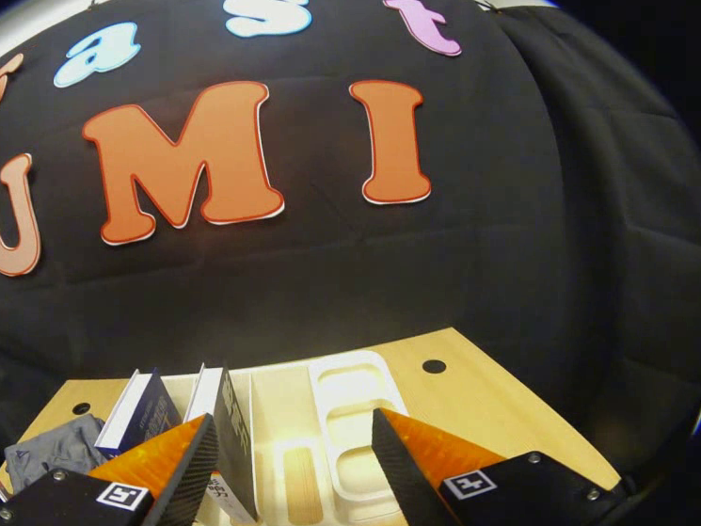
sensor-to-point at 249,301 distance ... 0.614 meters
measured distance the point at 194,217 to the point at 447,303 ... 0.643 meters
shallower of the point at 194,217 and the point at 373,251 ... The point at 194,217
